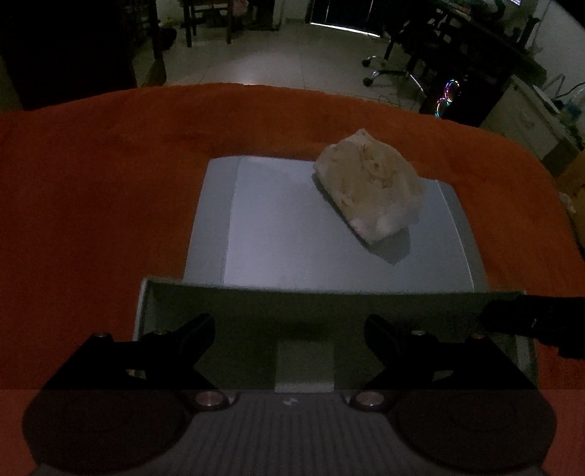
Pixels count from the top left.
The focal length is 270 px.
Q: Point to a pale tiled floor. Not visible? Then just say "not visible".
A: (x=255, y=48)
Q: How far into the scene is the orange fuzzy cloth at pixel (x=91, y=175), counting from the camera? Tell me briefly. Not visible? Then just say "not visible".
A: About 35.7 cm from the camera.
